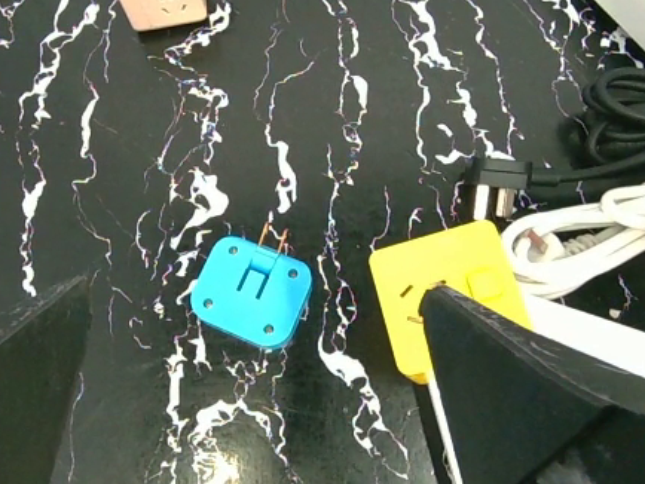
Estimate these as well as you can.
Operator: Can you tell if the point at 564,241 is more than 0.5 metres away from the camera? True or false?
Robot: false
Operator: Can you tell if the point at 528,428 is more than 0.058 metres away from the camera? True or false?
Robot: true
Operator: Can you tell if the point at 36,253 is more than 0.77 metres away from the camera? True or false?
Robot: false
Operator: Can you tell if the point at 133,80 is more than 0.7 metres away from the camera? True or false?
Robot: false
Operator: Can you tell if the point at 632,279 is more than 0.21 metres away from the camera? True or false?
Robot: true
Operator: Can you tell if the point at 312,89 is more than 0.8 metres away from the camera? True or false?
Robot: false
